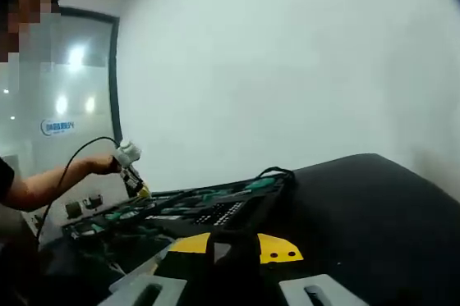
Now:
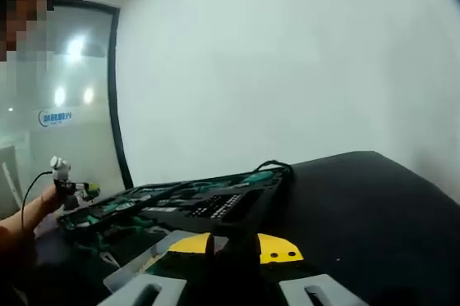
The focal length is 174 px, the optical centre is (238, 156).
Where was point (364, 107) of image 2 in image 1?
[363, 110]
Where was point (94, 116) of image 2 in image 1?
[96, 125]
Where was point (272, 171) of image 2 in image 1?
[274, 178]
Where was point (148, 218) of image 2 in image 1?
[152, 226]
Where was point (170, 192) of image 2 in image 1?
[174, 200]
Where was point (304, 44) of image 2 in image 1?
[301, 50]
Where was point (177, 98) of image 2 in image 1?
[178, 107]
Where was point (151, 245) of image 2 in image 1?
[156, 253]
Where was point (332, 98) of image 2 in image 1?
[331, 103]
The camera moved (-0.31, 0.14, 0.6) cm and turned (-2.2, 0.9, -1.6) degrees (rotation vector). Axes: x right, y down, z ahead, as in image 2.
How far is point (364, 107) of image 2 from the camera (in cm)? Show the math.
Match in image 1: (363, 110)
Lens distortion: too large to triangulate
Depth by eye ≈ 41.5 cm
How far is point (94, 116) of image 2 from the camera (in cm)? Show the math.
Match in image 1: (96, 125)
Lens distortion: too large to triangulate
Depth by eye ≈ 79.9 cm
